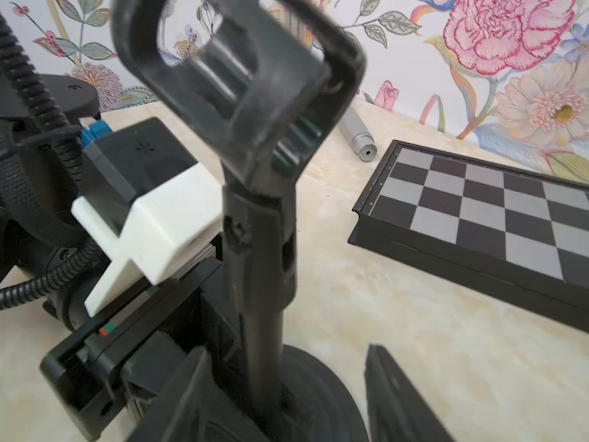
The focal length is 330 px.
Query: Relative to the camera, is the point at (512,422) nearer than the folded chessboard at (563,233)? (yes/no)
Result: yes
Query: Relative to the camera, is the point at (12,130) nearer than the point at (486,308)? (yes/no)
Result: yes
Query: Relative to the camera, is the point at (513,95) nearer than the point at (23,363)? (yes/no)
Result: no
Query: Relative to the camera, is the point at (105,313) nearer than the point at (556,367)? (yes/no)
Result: yes
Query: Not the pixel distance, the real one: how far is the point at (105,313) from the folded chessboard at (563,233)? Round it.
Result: About 33 cm, straight-line.
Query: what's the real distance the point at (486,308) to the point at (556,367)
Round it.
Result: 5 cm or so.
